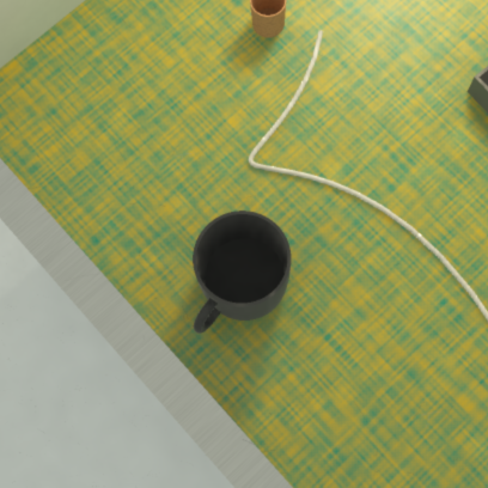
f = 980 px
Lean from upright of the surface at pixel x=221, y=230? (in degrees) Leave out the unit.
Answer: 1
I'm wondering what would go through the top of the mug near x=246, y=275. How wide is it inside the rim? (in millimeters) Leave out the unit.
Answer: 91
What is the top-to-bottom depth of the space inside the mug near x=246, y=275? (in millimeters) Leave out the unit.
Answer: 90
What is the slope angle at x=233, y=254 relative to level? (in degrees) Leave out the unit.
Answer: 0
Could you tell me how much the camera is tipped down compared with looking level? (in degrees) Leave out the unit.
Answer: 76
